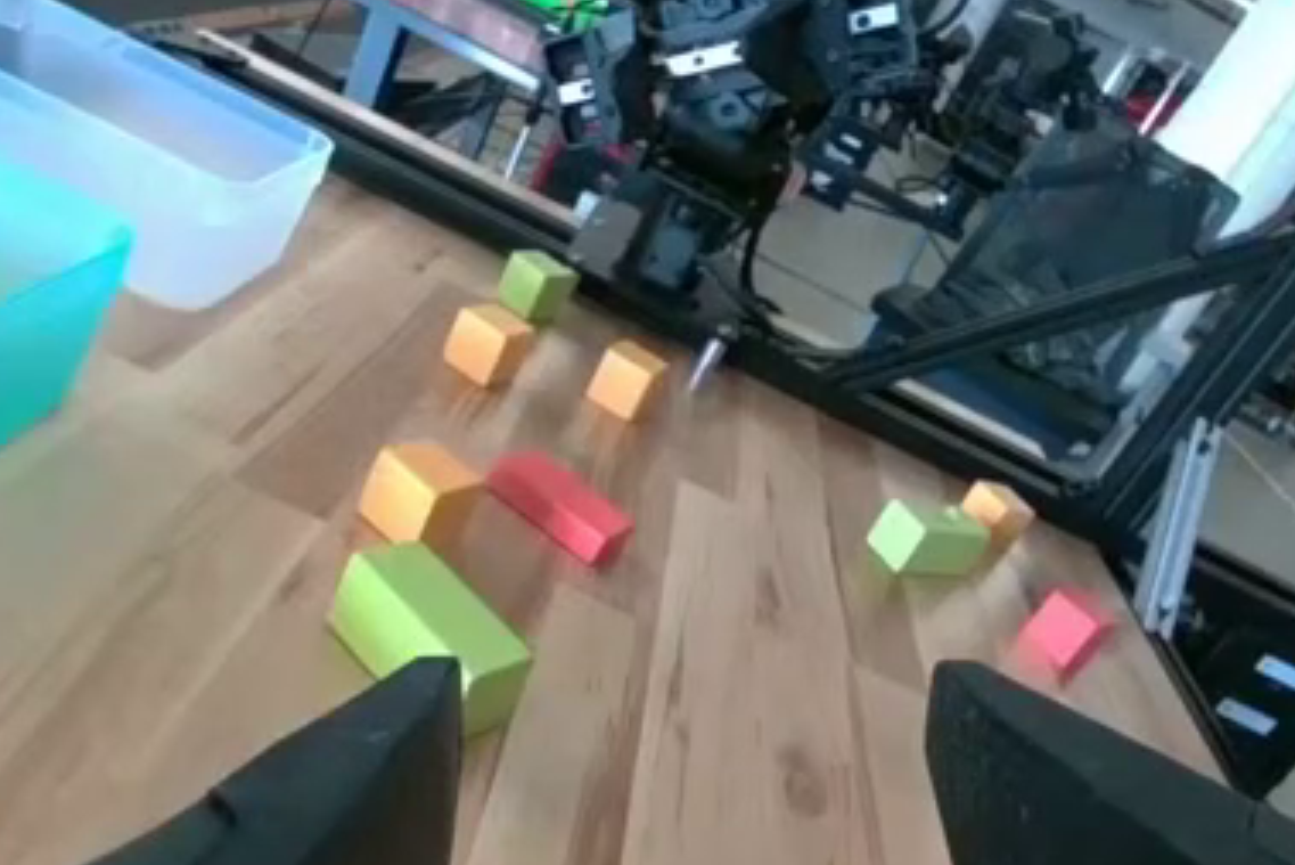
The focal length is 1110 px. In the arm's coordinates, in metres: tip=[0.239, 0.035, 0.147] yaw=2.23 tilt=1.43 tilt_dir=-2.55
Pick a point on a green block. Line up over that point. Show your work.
Green block: pixel (408, 617)
Where the gripper would land: below the image
Gap right in the image ≈ -0.018 m
Gap up in the image ≈ 0.192 m
Image right, in the arm's axes = (cos(yaw), sin(yaw)) = (cos(2.23), sin(2.23)) = (-0.612, 0.790)
Image up, in the arm's axes = (-sin(yaw), cos(yaw)) = (-0.790, -0.612)
Move = gap right · image right + gap up · image up = -0.018 · (-0.612, 0.790) + 0.192 · (-0.790, -0.612) = (-0.141, -0.132) m
Goal = tip + move = (0.239, 0.035) + (-0.141, -0.132) = (0.098, -0.097) m
Distance to move = √((-0.141)² + (-0.132)²) = 0.193 m
Lined up to begin with (within 0.02 m)? 0.193 ≥ 0.02, so no
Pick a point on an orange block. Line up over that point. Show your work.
Orange block: pixel (421, 483)
Where the gripper would land: below the image
Gap right in the image ≈ -0.028 m
Gap up in the image ≈ 0.268 m
Image right, in the arm's axes = (cos(yaw), sin(yaw)) = (cos(2.23), sin(2.23)) = (-0.612, 0.790)
Image up, in the arm's axes = (-sin(yaw), cos(yaw)) = (-0.790, -0.612)
Move = gap right · image right + gap up · image up = -0.028 · (-0.612, 0.790) + 0.268 · (-0.790, -0.612) = (-0.195, -0.186) m
Goal = tip + move = (0.239, 0.035) + (-0.195, -0.186) = (0.044, -0.151) m
Distance to move = √((-0.195)² + (-0.186)²) = 0.269 m
Lined up to begin with (within 0.02 m)? 0.269 ≥ 0.02, so no
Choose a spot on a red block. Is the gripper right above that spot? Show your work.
Red block: pixel (551, 497)
Where the gripper would land: below the image
Gap right in the image ≈ 0.026 m
Gap up in the image ≈ 0.325 m
Image right, in the arm's axes = (cos(yaw), sin(yaw)) = (cos(2.23), sin(2.23)) = (-0.612, 0.790)
Image up, in the arm's axes = (-sin(yaw), cos(yaw)) = (-0.790, -0.612)
Move = gap right · image right + gap up · image up = 0.026 · (-0.612, 0.790) + 0.325 · (-0.790, -0.612) = (-0.273, -0.178) m
Goal = tip + move = (0.239, 0.035) + (-0.273, -0.178) = (-0.034, -0.143) m
Distance to move = √((-0.273)² + (-0.178)²) = 0.326 m
Lined up (within 0.02 m)? 0.326 ≥ 0.02, so no
